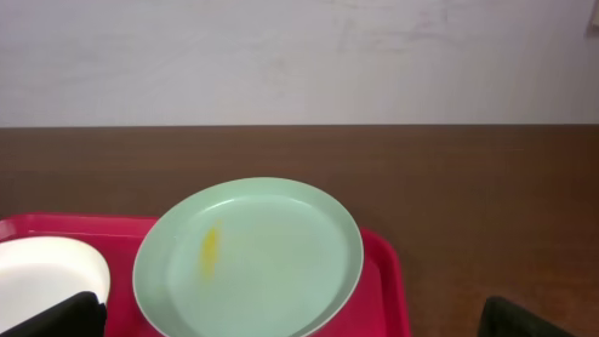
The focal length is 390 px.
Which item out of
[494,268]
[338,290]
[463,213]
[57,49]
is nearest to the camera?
[338,290]

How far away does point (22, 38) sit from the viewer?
0.600 metres

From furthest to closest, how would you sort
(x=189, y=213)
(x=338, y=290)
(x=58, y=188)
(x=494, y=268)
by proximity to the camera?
(x=58, y=188)
(x=189, y=213)
(x=494, y=268)
(x=338, y=290)

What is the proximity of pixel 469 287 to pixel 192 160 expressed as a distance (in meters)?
0.375

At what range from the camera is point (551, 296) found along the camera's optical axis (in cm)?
31.4

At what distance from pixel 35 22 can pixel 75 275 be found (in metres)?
0.456

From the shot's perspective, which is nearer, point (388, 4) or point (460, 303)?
point (460, 303)

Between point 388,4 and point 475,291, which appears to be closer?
point 475,291

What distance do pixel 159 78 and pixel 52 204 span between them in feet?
0.839

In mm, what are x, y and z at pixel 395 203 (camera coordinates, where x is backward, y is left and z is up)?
(-434, -105, -38)

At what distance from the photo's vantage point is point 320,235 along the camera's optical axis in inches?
14.16

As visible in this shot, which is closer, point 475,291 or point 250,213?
point 475,291

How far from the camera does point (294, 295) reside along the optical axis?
312mm

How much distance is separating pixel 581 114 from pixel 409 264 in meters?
0.431

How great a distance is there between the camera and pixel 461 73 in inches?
22.61

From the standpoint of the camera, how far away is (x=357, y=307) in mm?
305

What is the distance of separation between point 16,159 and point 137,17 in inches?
10.82

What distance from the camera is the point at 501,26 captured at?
538 millimetres

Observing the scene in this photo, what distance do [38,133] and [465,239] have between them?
66.5cm

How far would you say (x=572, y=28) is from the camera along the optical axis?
0.530m

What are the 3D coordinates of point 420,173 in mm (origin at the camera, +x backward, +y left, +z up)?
(-485, -147, -7)

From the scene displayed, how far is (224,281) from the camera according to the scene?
32.6 cm

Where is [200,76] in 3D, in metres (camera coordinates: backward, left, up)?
(-0.610, 0.154, 0.143)
